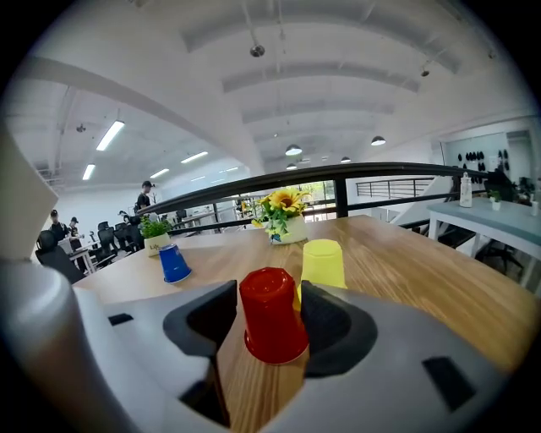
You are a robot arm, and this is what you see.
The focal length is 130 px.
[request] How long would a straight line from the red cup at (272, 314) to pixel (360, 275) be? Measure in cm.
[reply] 17.8 cm
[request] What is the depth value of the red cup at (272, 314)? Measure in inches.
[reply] 3.3 in
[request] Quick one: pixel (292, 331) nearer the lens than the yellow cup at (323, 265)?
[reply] yes
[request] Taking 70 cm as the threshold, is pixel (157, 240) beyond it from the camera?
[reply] no
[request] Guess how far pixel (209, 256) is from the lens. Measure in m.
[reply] 0.364 m
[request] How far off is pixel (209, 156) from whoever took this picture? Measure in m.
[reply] 4.330 m
